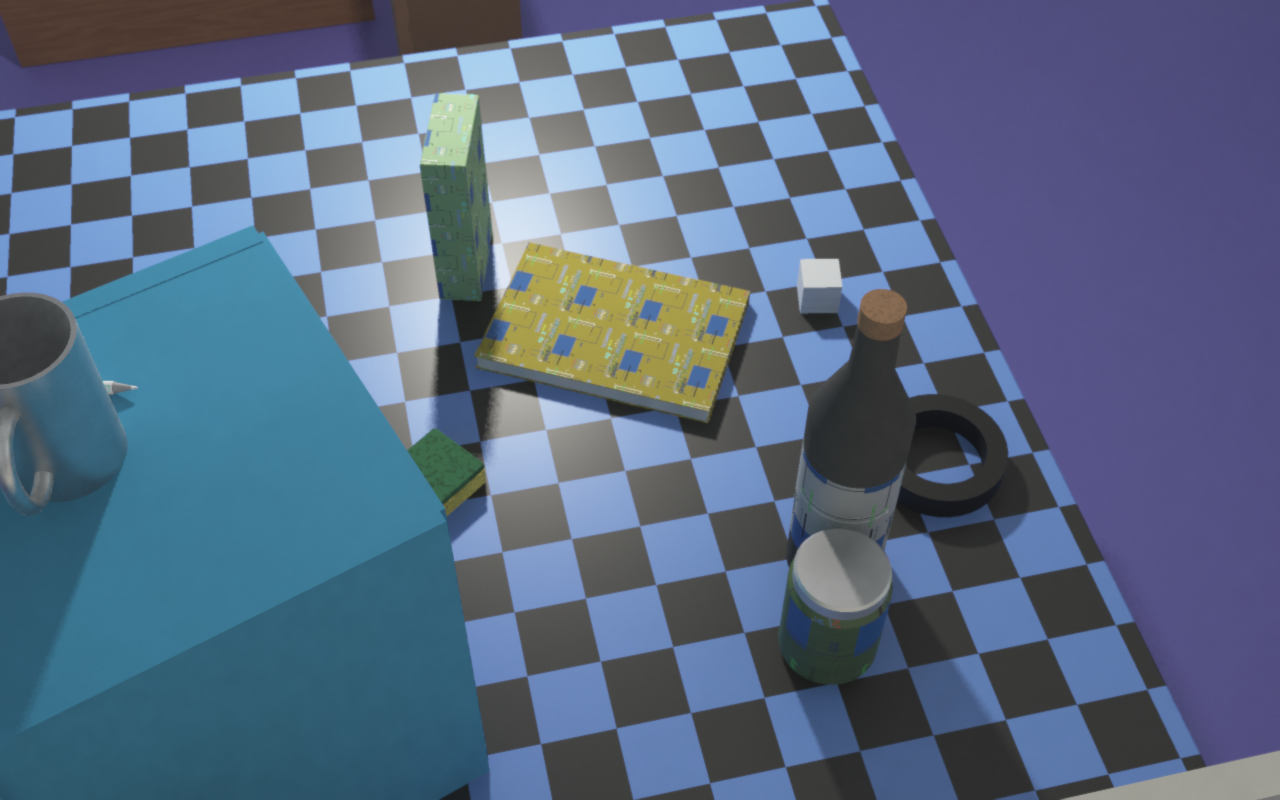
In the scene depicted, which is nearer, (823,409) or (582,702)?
(823,409)

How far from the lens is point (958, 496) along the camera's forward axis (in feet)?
3.946

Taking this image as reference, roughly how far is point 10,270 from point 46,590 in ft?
2.245

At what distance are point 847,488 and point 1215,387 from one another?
157.3cm

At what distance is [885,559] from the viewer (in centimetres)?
106.4

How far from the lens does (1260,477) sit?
7.557 feet

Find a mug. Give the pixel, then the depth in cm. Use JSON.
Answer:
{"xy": [52, 408], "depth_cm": 77.5}

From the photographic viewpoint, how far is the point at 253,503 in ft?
2.726

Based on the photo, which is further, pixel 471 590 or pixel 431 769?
pixel 471 590

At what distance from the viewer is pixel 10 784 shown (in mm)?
769

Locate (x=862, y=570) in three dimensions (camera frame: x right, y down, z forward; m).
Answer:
(0.158, 0.121, 1.058)

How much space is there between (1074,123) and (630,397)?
181.4cm

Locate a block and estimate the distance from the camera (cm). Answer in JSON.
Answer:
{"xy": [819, 285], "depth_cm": 133.1}

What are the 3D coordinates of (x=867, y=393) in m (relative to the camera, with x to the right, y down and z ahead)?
(0.153, -0.004, 1.001)

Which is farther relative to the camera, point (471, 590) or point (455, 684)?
point (471, 590)

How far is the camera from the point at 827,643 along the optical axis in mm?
1070

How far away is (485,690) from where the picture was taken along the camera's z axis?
3.672 ft

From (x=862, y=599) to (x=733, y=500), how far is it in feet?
0.685

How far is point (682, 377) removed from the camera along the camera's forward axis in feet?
4.222
